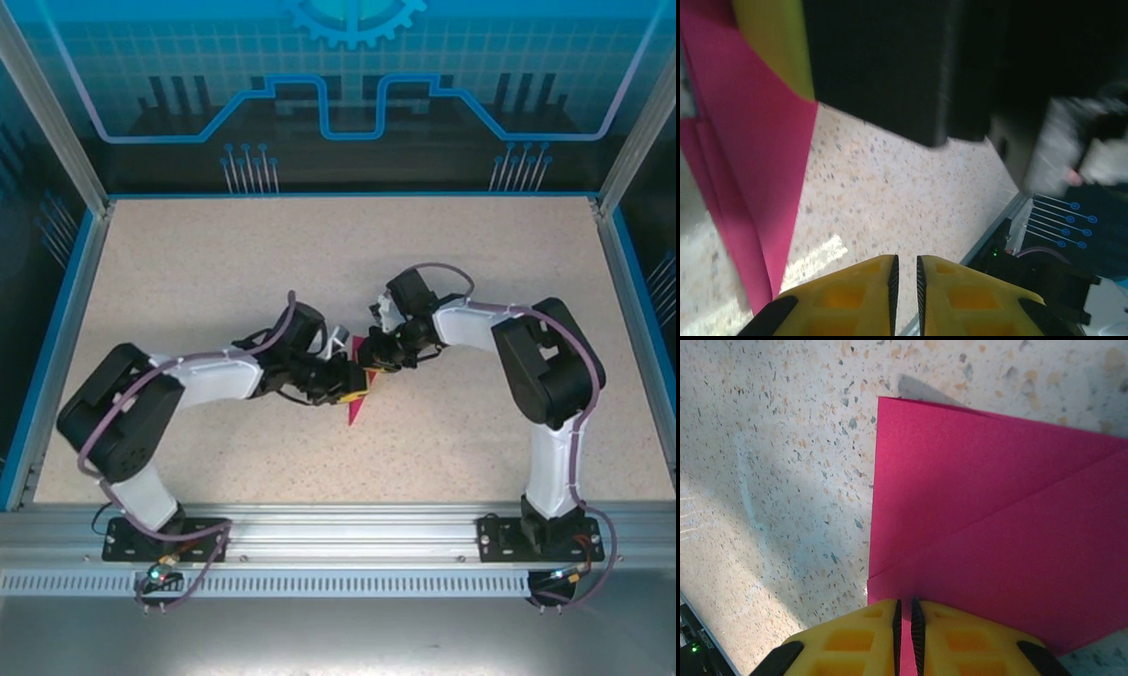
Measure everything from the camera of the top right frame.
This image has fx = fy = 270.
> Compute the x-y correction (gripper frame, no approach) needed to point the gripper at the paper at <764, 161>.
left: 0.055m, up: 0.028m
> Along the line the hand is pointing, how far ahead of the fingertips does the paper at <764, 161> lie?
0.024m
